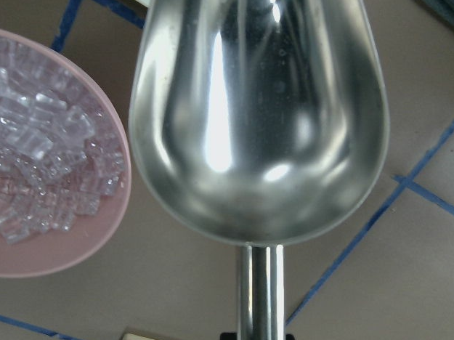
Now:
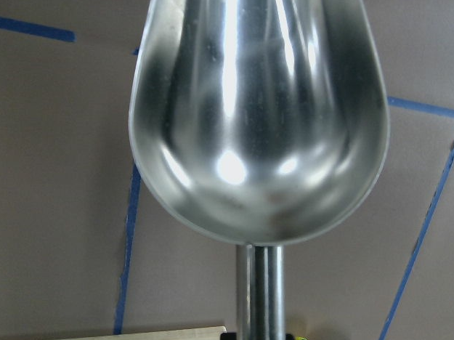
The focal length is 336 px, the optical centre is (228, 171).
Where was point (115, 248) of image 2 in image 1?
[291, 304]
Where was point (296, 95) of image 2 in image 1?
moved
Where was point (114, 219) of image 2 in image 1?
[304, 284]
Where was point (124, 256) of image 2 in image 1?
[294, 312]
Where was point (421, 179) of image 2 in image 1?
out of view
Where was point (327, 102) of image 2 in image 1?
moved
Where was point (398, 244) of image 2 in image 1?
out of view
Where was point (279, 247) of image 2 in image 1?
on the gripper
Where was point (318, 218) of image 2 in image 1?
moved
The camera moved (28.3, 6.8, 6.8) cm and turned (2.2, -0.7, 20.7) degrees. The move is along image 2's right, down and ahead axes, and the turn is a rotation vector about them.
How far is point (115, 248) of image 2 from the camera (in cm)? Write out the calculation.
Match in image 1: (291, 304)
Lens distortion: small
Corrected for the turn = (291, 304) rotated by (-2.2, 0.7, -20.7) degrees = (342, 287)
Shift in x = 342 - 115 = 227 px
Pixels from centre = 342 - 228 = 114 px
Depth = (focal length * move right - pixels from centre * move ahead) / shift = (336 * 28.3 - 114 * 6.8) / 227 = (9508.8 - 775.2) / 227 = 8733.6 / 227 = 38.5 cm
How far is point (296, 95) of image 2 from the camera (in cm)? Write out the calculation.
Match in image 1: it moved, so can't triangulate
Estimated depth: about 14.4 cm
